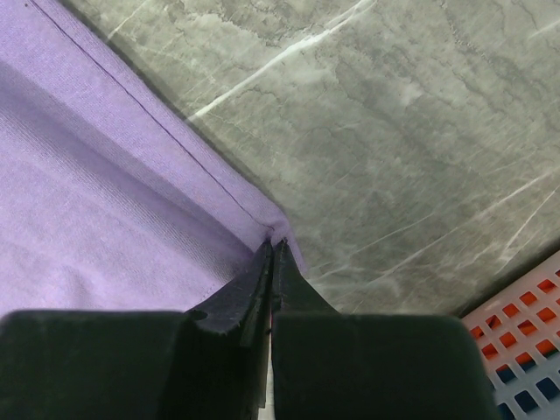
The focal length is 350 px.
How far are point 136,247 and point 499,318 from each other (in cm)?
18.2

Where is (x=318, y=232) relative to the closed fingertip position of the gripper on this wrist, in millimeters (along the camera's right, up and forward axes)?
(19, 8, 3)

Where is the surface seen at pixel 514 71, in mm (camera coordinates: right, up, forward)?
(86, 52, 129)

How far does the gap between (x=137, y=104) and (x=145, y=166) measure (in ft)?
0.07

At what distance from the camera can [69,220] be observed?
0.13 meters

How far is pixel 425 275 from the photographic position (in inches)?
7.20

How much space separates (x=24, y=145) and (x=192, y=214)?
0.194 ft

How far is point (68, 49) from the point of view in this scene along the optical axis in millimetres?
98

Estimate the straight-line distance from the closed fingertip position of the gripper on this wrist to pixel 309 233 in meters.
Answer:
0.02

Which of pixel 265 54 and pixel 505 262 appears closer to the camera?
pixel 265 54

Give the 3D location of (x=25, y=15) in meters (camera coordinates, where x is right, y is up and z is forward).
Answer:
(-0.071, 0.052, 0.092)

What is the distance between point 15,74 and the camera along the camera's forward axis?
0.10 metres

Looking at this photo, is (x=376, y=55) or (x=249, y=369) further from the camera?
(x=376, y=55)

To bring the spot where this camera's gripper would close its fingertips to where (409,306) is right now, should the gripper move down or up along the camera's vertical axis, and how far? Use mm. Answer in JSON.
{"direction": "down", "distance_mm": 38}

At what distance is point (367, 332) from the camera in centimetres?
3.3

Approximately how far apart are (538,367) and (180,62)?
18.8 centimetres

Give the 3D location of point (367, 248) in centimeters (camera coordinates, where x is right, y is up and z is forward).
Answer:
(3.8, -1.9, 16.4)

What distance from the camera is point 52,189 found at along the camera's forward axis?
0.12 meters

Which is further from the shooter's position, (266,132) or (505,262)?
(505,262)

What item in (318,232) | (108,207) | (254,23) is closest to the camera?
(254,23)

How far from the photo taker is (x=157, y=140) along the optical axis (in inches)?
4.63

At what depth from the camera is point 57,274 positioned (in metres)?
0.14

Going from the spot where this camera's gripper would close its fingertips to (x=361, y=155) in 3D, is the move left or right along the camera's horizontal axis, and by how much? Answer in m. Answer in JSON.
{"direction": "right", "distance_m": 0.035}

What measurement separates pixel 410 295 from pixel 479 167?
0.08 meters

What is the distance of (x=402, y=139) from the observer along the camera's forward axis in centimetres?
13.5

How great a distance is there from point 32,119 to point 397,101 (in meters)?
0.12

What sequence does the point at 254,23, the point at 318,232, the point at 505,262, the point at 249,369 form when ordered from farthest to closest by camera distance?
the point at 505,262, the point at 318,232, the point at 254,23, the point at 249,369
